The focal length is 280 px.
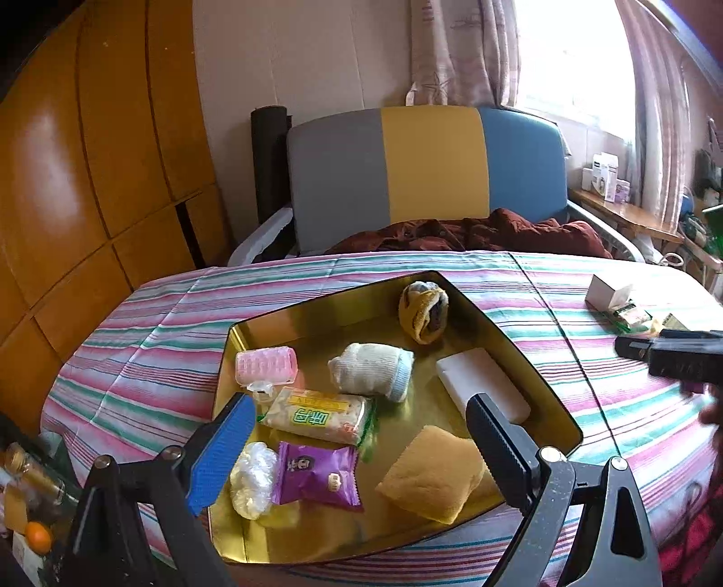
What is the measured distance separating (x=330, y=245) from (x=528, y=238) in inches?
28.40

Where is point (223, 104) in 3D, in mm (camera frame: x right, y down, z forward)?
(-687, -1073, 969)

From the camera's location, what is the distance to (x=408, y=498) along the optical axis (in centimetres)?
15.2

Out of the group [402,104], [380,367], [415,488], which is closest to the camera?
[415,488]

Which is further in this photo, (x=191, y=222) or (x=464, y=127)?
(x=191, y=222)

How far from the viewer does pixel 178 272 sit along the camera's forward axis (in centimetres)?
99.2

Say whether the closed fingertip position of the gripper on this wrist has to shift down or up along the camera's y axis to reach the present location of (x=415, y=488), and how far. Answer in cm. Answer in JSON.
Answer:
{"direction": "down", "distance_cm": 7.9}

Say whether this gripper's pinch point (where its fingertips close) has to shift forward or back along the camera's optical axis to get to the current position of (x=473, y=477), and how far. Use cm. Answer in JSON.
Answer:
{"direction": "forward", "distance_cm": 2.3}

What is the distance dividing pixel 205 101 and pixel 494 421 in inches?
65.90

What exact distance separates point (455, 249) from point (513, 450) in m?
0.715

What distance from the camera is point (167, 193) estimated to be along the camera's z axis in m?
0.873

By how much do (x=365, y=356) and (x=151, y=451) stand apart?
28.3cm

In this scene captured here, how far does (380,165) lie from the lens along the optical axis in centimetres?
90.9

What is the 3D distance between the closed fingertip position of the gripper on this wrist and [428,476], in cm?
9.0

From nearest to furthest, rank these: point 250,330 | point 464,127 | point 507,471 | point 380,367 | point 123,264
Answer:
point 507,471 → point 380,367 → point 250,330 → point 123,264 → point 464,127

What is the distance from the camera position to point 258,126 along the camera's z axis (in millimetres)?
940

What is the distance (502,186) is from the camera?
859 millimetres

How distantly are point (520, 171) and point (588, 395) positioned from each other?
95.3 centimetres

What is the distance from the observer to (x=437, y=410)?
0.251 metres

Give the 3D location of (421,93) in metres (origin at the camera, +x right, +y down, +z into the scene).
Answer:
(0.267, -0.963, 0.890)

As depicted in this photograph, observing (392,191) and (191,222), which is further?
(191,222)

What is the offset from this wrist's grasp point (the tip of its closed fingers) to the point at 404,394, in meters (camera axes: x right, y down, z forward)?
(0.042, 0.039, 0.118)

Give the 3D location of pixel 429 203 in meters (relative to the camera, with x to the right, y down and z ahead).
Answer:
(0.254, -0.413, 0.937)

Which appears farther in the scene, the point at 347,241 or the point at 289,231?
the point at 289,231

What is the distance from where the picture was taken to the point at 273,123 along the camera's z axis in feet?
3.086

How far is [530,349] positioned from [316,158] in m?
0.985

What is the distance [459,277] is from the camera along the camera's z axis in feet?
1.433
